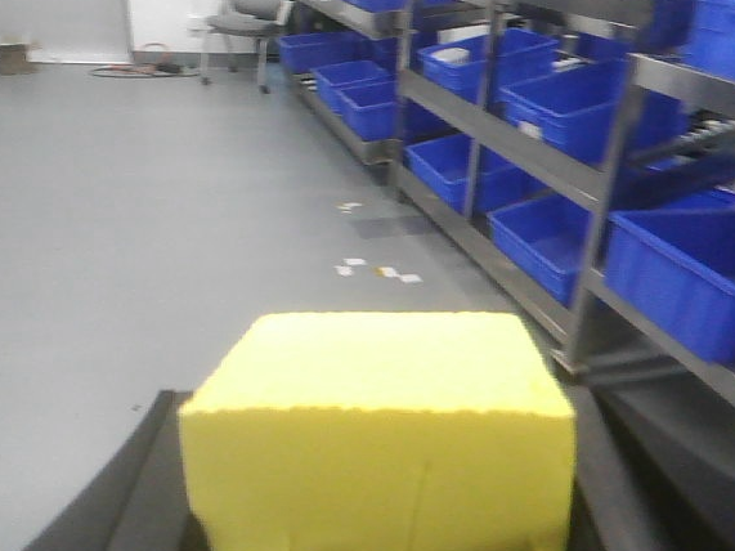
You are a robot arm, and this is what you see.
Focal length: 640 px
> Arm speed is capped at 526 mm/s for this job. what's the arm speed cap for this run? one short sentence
The arm speed is capped at 526 mm/s.
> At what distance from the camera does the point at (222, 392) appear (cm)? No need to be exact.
8
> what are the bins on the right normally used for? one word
Storage
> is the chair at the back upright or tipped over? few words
Standing upright
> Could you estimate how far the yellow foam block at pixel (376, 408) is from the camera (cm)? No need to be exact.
8
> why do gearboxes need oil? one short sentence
Oil cuts friction and wear between the gear teeth and helps carry heat away.
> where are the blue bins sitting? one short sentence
The blue bins are on the metal shelves.
